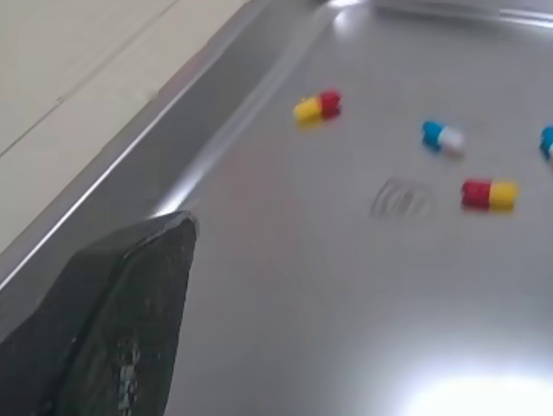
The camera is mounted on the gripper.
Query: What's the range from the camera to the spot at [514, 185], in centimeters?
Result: 21.4 centimeters.
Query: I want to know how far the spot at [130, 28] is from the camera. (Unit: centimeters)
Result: 35.8 centimeters.
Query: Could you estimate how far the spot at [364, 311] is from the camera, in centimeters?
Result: 19.8 centimeters.
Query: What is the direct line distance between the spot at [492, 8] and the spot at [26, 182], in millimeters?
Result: 235 millimeters.
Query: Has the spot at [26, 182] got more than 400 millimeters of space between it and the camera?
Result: No.
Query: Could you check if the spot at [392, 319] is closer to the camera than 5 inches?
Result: No.
